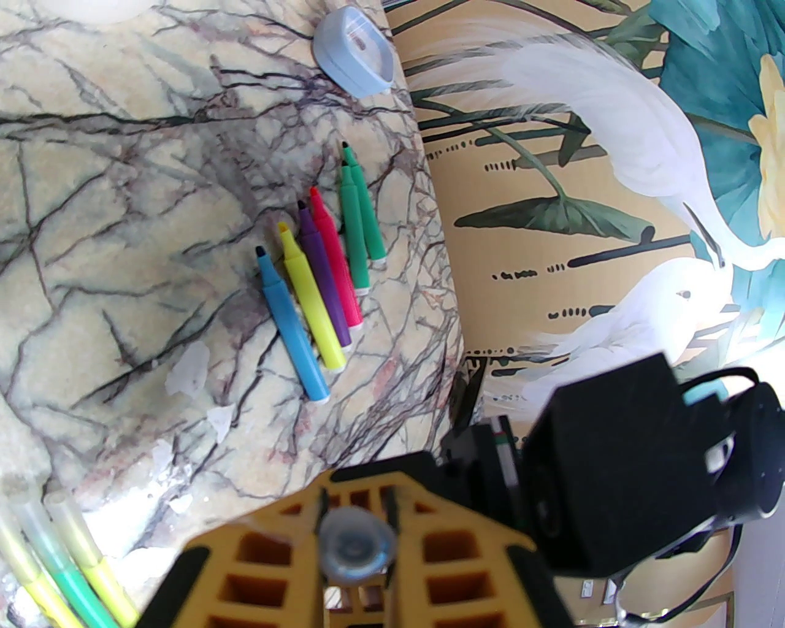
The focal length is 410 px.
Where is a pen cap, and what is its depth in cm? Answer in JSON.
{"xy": [66, 515], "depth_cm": 11.6}
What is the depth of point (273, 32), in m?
0.283
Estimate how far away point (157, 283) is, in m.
0.191
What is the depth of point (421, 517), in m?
0.072
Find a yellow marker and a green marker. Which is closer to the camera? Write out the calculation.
Yellow marker: at (295, 260), depth ≈ 27.8 cm
Green marker: at (375, 243), depth ≈ 38.4 cm
Compare the depths: 27.8 < 38.4
Closer: yellow marker
